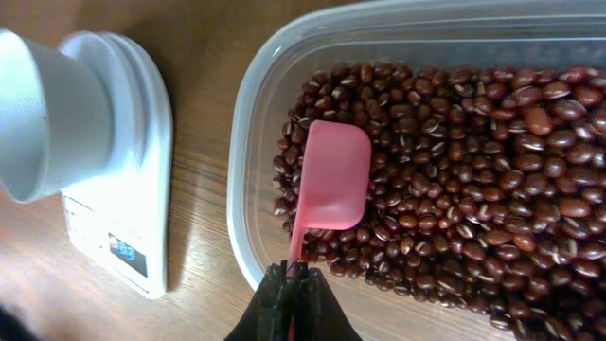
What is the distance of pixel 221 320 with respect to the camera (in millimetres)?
250

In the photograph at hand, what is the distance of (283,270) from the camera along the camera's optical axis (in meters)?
0.087

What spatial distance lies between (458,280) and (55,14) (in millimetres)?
472

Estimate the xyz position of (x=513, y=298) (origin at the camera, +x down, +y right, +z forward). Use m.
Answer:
(0.047, 0.078, 0.111)

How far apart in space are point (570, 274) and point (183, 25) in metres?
0.277

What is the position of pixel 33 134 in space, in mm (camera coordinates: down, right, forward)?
(-31, -232, 265)

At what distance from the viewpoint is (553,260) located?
0.102 meters

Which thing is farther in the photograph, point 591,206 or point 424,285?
point 424,285

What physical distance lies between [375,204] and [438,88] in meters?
0.050

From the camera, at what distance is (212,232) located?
0.806ft

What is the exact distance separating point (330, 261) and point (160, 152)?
0.565ft

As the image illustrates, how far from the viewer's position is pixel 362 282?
0.182m

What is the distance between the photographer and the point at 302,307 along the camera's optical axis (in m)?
0.068

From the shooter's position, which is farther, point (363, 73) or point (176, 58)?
point (176, 58)

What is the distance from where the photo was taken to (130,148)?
0.232 m

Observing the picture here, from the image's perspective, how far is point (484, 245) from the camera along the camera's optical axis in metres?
0.113

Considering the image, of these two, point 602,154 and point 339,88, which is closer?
point 602,154

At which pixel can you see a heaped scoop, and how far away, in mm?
(329,180), 108 mm
